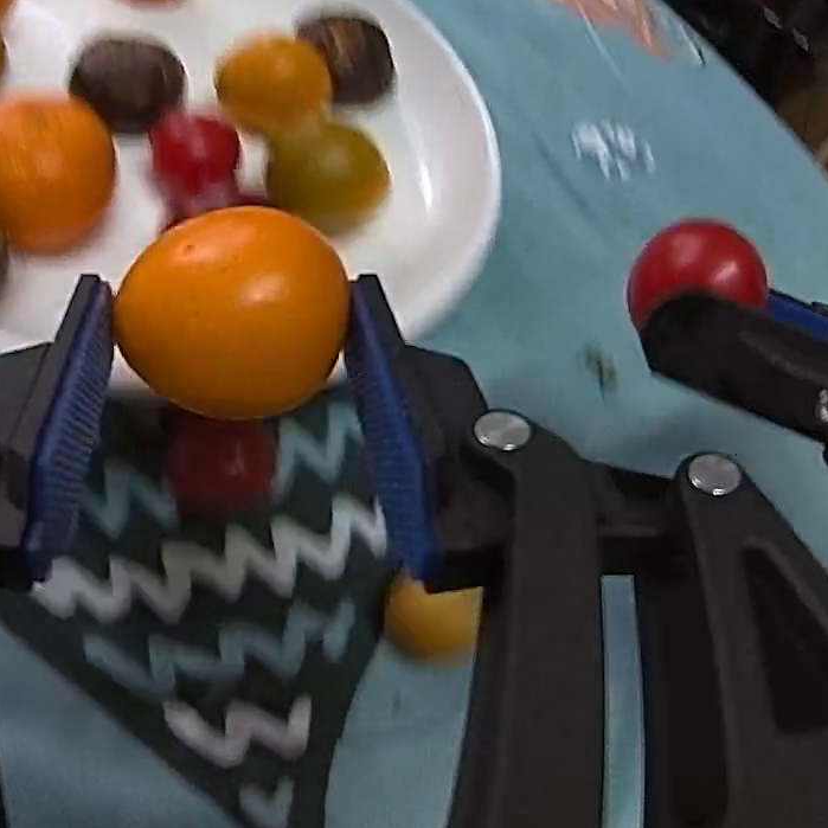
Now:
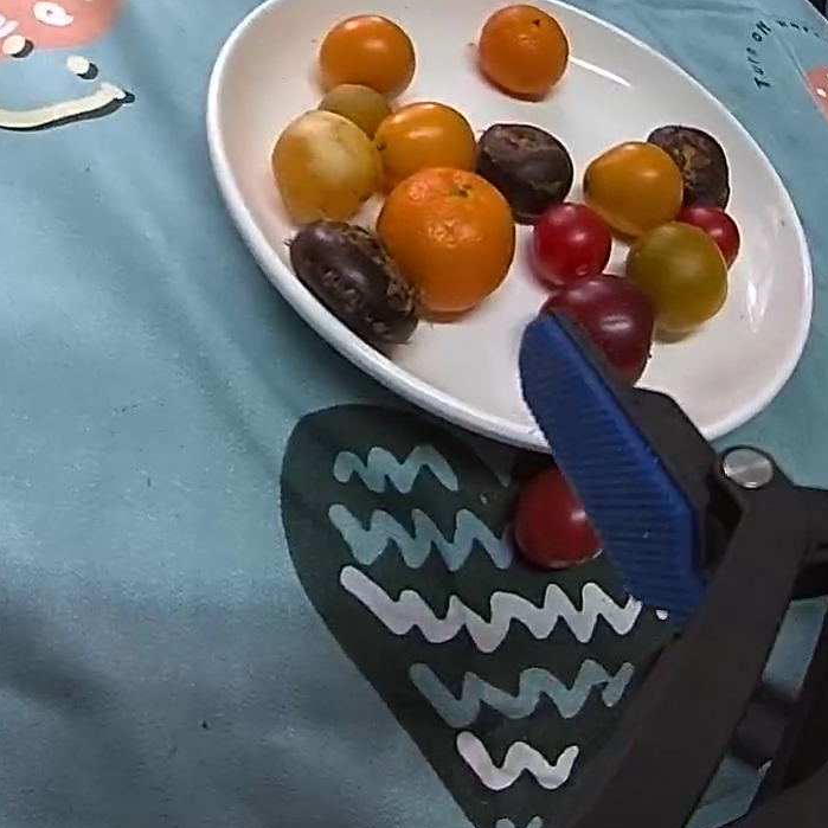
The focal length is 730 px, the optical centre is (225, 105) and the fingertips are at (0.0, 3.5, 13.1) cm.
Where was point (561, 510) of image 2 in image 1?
[219, 447]
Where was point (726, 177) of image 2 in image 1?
[389, 58]
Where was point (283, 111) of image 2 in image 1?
out of view
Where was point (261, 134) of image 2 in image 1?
out of view
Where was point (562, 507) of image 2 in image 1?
[220, 444]
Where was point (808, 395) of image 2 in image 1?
[523, 274]
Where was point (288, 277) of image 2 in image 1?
out of view
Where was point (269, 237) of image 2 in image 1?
out of view
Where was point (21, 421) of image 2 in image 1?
out of view
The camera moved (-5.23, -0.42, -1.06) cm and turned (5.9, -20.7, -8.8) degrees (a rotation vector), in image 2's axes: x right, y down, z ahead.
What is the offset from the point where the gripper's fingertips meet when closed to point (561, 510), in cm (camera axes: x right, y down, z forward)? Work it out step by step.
Match in image 1: (219, 447)
Lens distortion: too large to triangulate
Depth: about 15.8 cm
Right of the camera: about 9.0 cm
Down from the camera: about 10.8 cm
From the fingertips = (right, down, depth) - fingertips = (9.0, 10.8, 15.8) - (0.0, 3.5, 13.1) = (9.0, 7.3, 2.7) cm
Between the fingers? no
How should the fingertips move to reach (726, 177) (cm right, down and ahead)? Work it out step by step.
Match in image 1: (389, 58)
Lens distortion: too large to triangulate
Depth: about 26.5 cm
Right of the camera: about 22.1 cm
Down from the camera: about 3.2 cm
From the fingertips = (right, down, depth) - fingertips = (22.1, 3.2, 26.5) - (0.0, 3.5, 13.1) = (22.1, -0.3, 13.4) cm
Between the fingers? no
